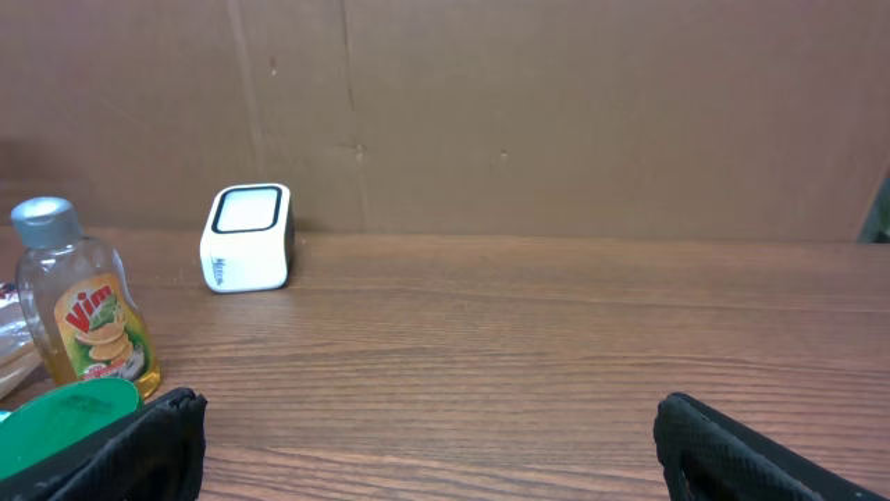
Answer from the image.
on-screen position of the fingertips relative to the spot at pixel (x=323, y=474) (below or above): above
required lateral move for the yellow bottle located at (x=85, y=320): left
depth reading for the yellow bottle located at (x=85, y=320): 12.0 inches
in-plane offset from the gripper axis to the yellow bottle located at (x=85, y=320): left: 9.6 inches; down: 4.0 inches
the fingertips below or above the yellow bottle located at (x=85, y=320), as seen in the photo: below
